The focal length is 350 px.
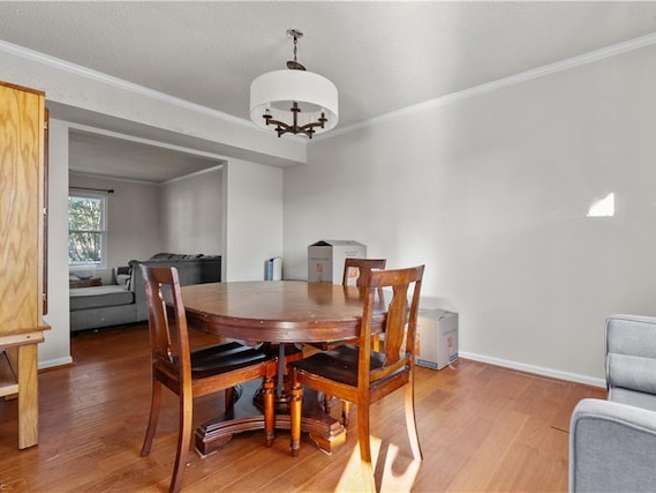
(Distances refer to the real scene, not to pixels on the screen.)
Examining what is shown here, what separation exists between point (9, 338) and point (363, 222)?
10.2ft

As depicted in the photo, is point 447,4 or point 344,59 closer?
point 447,4

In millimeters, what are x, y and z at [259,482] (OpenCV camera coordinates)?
(-299, 1035, 1541)

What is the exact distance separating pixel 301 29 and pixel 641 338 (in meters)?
2.59

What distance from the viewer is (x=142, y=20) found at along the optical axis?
2240 mm

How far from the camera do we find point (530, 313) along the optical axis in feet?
9.30

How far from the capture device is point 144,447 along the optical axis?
173cm

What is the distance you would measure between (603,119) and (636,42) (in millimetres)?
523

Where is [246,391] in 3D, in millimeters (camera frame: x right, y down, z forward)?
(-552, 982, 2368)

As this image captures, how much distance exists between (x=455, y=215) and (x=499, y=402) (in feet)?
5.41

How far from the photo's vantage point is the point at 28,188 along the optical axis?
186cm

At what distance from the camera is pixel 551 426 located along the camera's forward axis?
1982mm

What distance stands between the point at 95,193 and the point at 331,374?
24.0 feet

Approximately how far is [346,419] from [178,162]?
202 inches

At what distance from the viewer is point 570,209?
104 inches

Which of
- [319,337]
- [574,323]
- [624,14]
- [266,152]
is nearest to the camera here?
[319,337]

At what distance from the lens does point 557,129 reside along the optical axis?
2.71 metres

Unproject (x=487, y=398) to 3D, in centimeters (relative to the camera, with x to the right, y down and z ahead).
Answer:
(109, 104, 237)

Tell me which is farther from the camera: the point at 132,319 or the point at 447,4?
the point at 132,319

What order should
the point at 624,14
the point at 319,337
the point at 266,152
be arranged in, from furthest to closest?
the point at 266,152
the point at 624,14
the point at 319,337

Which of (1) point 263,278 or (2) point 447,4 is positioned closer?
(2) point 447,4

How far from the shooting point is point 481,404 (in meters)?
2.28

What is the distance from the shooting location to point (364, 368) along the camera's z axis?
1.46 m
